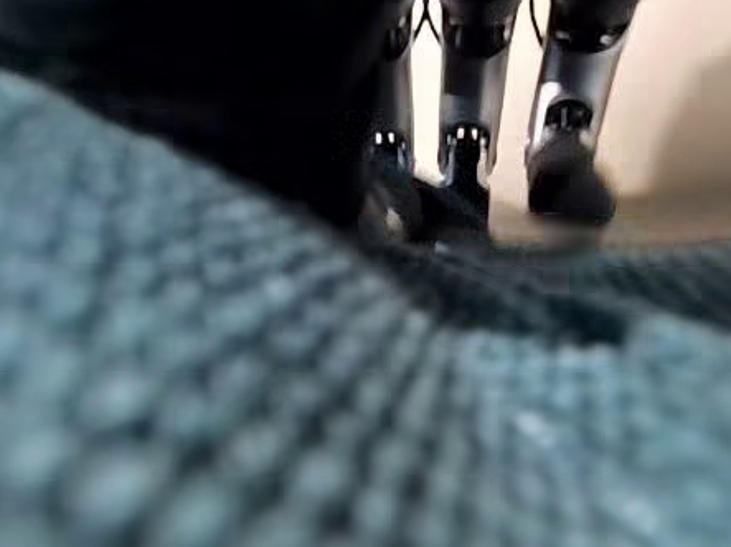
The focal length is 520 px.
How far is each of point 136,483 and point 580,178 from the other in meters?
0.114

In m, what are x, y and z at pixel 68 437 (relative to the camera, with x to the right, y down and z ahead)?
(-0.018, 0.010, 0.032)

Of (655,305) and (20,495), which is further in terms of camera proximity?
(655,305)

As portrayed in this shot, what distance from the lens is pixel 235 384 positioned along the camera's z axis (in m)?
0.038

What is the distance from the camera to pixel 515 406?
4.4cm

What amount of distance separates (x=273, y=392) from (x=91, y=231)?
0.019m

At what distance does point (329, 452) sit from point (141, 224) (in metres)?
0.024

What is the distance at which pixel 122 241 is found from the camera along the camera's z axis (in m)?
0.042

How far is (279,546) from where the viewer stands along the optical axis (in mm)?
42

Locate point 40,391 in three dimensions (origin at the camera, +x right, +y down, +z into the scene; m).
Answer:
(-0.020, 0.007, 0.032)

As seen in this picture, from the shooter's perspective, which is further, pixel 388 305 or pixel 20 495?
pixel 388 305

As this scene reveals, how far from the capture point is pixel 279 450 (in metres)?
0.037

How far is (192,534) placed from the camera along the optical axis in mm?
38

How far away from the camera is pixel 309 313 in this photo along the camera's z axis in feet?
0.149

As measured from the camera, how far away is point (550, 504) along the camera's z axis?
1.62 inches

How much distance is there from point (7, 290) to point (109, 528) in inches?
0.66

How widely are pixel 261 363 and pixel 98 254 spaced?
0.015m

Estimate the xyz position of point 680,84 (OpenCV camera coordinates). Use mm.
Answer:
(84, -51, 140)

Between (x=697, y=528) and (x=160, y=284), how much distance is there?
1.70 inches

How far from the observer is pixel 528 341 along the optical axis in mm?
49
